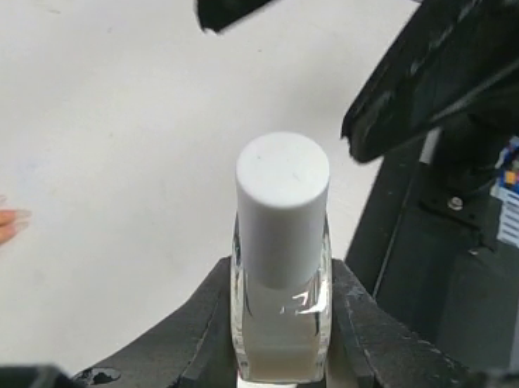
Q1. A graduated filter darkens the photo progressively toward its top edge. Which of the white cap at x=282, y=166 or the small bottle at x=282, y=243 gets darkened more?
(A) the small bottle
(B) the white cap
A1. B

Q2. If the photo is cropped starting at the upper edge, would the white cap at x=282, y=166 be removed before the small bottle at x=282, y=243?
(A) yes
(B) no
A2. A

